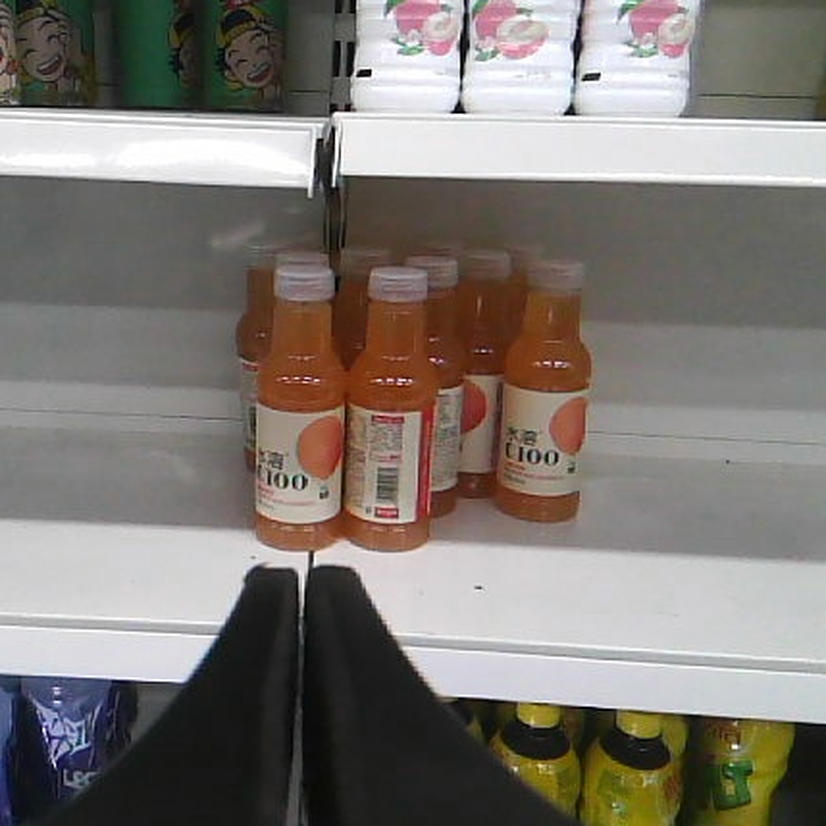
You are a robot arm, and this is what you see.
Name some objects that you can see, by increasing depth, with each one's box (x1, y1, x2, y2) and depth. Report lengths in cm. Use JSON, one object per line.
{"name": "orange juice bottle", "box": [256, 264, 347, 551], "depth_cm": 63.6}
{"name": "orange juice bottle", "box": [345, 268, 439, 551], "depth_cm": 63.6}
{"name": "orange juice bottle", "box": [406, 256, 466, 518], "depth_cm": 68.4}
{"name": "orange juice bottle", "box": [497, 260, 591, 522], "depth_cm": 69.6}
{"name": "orange juice bottle", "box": [335, 246, 391, 368], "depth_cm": 70.4}
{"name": "orange juice bottle", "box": [458, 248, 510, 499], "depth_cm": 73.2}

